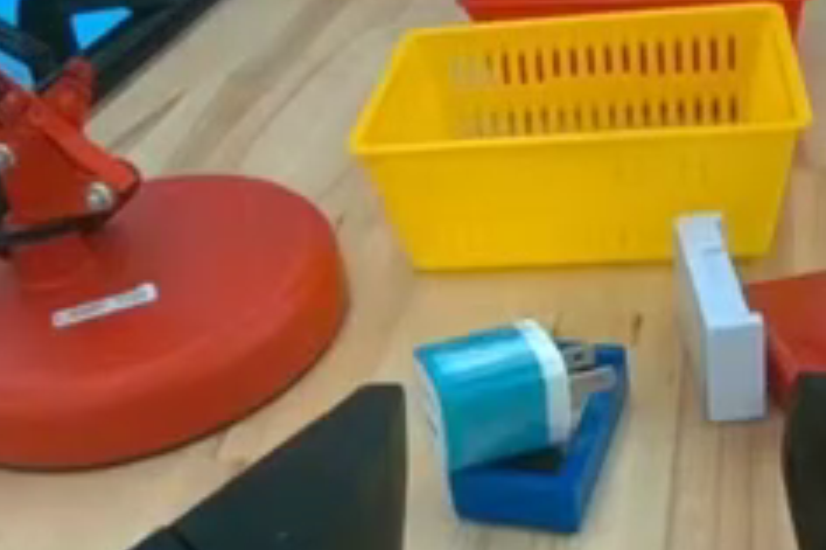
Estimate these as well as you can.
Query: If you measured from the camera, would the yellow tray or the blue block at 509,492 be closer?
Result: the blue block
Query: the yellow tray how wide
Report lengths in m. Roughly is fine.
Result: 0.15 metres
